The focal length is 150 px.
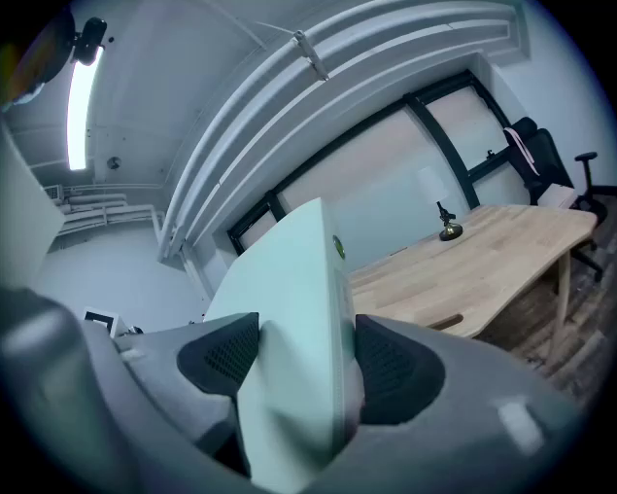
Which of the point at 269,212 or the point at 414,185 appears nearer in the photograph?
the point at 414,185

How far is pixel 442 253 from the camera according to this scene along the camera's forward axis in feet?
1.65

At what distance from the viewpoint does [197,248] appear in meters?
1.95

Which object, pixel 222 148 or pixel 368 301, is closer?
pixel 368 301

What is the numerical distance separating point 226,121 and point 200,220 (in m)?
1.36

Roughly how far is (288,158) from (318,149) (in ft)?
0.98

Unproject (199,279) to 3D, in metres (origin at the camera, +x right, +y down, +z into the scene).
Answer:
(-1.615, 0.491, 1.870)

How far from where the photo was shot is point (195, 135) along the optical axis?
99.9 centimetres

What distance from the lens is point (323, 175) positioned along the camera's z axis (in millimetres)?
1267

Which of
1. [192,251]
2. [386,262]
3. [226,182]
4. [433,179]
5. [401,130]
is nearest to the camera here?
[433,179]

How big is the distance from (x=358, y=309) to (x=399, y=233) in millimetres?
897

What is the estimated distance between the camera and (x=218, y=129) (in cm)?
66.6

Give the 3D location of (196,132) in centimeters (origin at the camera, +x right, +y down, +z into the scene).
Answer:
(-107.3, -109.0, 97.9)

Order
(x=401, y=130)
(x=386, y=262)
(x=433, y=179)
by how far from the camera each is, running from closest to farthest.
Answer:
(x=433, y=179)
(x=386, y=262)
(x=401, y=130)

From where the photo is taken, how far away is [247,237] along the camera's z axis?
1821 millimetres

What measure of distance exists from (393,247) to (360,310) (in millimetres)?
879

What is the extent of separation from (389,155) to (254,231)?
1629mm

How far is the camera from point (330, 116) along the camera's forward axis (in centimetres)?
82.4

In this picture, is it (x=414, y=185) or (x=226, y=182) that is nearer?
(x=414, y=185)

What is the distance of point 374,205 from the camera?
115.1 centimetres

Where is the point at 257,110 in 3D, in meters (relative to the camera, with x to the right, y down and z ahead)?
(-0.322, -0.851, 0.685)

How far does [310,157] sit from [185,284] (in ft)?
8.05

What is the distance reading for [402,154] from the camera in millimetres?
941
